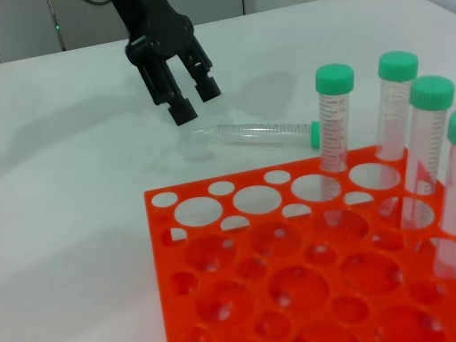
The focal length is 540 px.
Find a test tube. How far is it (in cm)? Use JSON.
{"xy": [399, 65], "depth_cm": 30.9}
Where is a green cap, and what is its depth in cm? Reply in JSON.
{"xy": [433, 92], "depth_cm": 27.8}
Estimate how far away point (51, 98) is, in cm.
63.3
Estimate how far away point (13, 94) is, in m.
0.65
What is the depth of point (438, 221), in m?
0.30
